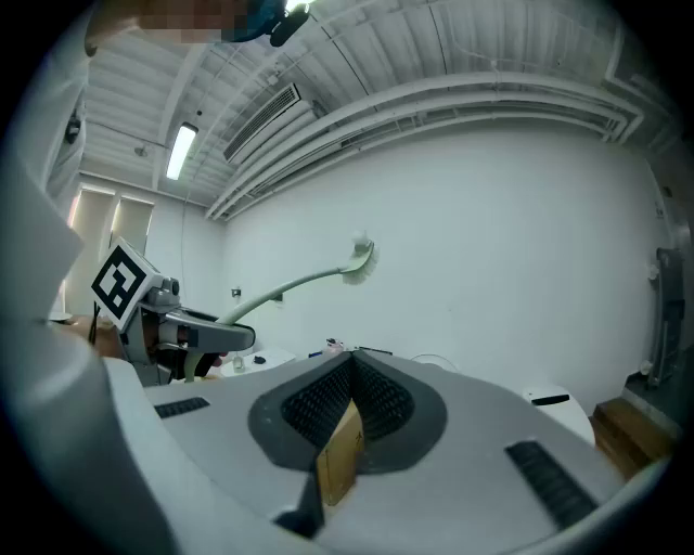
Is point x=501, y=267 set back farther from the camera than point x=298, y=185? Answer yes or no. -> no
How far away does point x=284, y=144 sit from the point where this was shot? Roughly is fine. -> 134 cm
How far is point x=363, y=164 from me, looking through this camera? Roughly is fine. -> 146 cm
